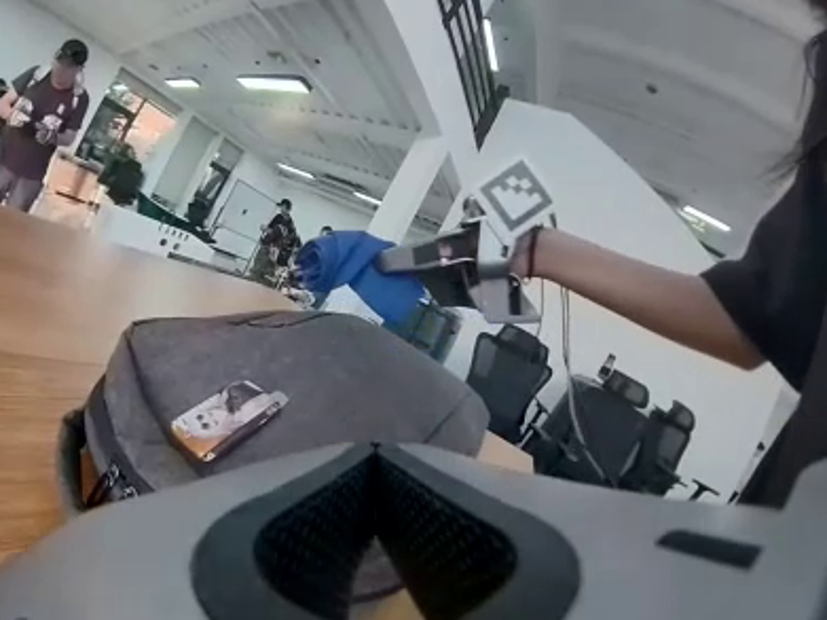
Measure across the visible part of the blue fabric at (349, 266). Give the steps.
Real span ≈ 14.4 cm
Endpoints: (304, 247), (421, 296)
Span in pixels = √((421 − 304)² + (296 − 247)²) = 127 px
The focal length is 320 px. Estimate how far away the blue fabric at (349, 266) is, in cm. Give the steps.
Distance = focal length × real span ÷ span in pixels = 320 × 14.4 ÷ 127 = 36.3 cm
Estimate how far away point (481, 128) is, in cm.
342.2
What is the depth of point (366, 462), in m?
0.098
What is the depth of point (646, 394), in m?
1.659
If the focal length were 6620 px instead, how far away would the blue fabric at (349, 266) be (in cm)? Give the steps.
Distance = focal length × real span ÷ span in pixels = 6620 × 14.4 ÷ 127 = 750.6 cm
